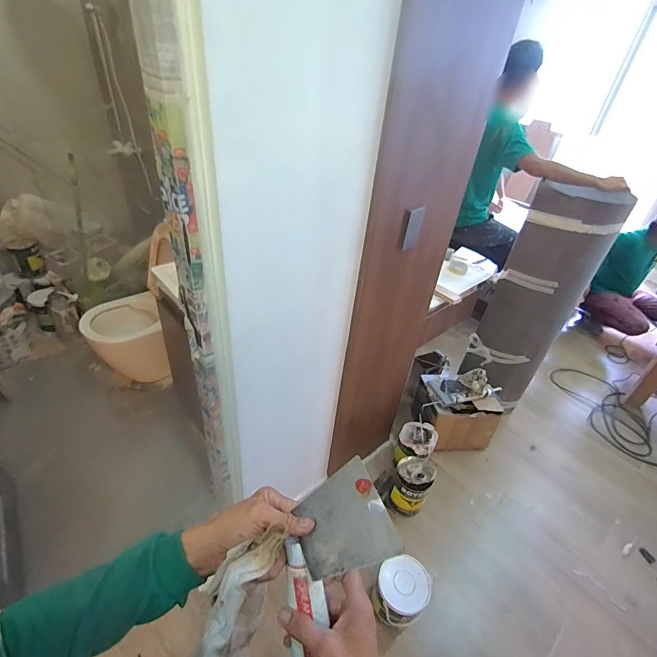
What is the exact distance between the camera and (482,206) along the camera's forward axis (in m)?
1.950

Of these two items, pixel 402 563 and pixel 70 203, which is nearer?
pixel 402 563

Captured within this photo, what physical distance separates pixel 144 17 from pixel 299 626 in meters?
0.774

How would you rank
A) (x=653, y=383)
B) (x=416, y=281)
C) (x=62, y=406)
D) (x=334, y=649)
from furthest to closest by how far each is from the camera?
(x=653, y=383)
(x=62, y=406)
(x=416, y=281)
(x=334, y=649)

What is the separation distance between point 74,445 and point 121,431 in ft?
0.641

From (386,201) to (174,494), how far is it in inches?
57.33

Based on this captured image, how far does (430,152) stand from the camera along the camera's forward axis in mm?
949

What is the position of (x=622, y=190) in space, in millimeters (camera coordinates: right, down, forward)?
(1215, -572, 1556)

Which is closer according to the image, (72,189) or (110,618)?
(110,618)

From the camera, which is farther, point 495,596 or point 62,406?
point 62,406

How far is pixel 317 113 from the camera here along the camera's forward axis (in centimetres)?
75.4

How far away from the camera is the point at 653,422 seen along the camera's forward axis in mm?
2054

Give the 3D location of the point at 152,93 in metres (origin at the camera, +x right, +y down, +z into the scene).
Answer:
(-0.270, -0.360, 0.577)

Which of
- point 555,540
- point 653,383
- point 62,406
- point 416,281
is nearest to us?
point 416,281

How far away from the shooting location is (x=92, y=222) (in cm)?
246.8

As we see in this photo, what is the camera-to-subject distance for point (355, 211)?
92.9cm

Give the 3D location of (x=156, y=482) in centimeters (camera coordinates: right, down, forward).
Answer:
(-74.7, 67.1, 163.8)

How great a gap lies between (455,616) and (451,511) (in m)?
0.387

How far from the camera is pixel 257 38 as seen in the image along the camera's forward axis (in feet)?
1.989

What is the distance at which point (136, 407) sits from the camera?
192.1cm

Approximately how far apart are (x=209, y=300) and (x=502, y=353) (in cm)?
154.9

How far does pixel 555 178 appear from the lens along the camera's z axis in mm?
1625

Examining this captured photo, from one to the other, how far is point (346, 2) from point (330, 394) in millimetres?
1040
